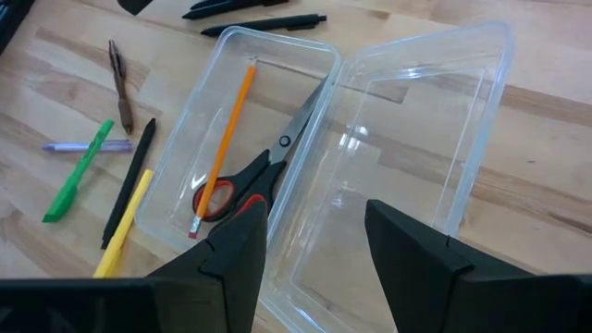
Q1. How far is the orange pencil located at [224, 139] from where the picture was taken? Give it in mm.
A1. 291 mm

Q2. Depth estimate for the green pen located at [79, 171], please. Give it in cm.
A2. 32.8 cm

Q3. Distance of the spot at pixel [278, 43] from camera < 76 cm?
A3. Yes

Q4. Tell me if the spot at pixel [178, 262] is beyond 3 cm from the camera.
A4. Yes

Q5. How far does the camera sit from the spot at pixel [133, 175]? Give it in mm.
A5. 319 mm

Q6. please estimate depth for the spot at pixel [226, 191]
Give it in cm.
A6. 27.2 cm

